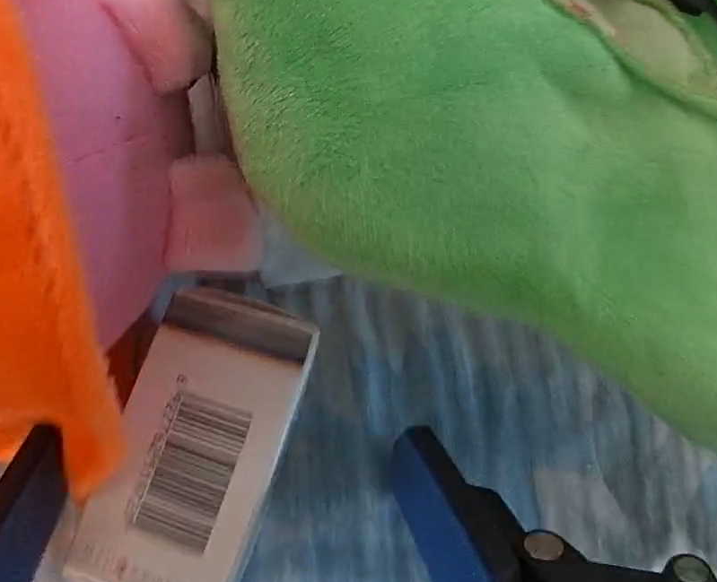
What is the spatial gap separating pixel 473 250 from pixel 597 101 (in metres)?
0.036

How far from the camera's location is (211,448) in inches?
3.61

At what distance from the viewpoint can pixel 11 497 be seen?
0.234 feet

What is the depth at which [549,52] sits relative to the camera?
8.1 centimetres

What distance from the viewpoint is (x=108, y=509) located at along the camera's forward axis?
3.31 inches

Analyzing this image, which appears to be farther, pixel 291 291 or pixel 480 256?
pixel 291 291

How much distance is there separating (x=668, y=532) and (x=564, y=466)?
41 mm

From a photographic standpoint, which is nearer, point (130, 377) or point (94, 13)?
point (94, 13)

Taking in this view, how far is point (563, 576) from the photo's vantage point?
73 mm

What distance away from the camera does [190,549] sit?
0.085m

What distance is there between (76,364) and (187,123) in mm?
48

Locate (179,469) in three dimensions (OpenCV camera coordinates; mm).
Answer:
(-30, 31, 89)

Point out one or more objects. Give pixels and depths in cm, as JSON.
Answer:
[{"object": "green plush mat", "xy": [555, 142], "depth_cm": 7.7}, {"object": "white barcoded box", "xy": [198, 464], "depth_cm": 9.0}]

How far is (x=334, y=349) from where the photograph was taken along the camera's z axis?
134mm

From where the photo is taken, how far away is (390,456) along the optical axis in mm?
125

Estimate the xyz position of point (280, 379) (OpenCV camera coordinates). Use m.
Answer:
(-0.014, 0.016, 0.099)

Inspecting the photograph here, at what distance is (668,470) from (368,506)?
8.7 centimetres
